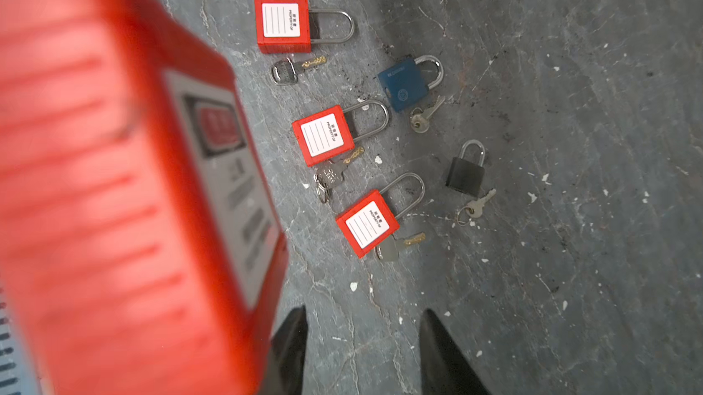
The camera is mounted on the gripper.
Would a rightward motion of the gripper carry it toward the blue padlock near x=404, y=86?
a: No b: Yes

b

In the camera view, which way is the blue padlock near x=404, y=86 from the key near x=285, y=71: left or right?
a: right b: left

a

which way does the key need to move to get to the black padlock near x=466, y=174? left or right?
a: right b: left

a

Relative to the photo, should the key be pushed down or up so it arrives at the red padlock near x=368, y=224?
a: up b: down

b

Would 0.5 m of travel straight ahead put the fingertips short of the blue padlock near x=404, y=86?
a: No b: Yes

a

